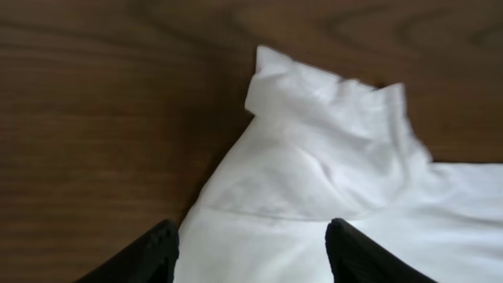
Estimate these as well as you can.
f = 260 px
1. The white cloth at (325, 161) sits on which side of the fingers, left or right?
Easy: right.
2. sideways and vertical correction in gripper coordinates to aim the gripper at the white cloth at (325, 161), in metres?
Move the gripper 0.067 m to the right and 0.048 m down.
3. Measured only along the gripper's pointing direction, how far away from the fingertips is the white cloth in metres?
Around 0.134 m to go.
